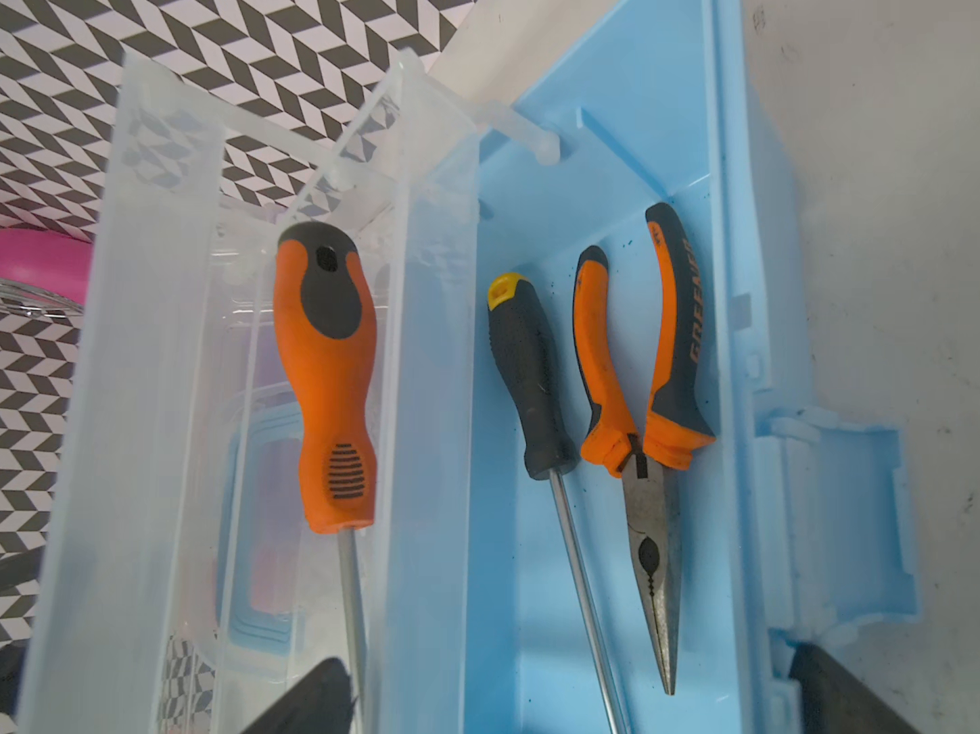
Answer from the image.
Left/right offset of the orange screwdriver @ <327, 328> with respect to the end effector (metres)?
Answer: left: 0.059 m
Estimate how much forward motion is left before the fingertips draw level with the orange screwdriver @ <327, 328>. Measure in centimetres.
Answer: 6.3 cm
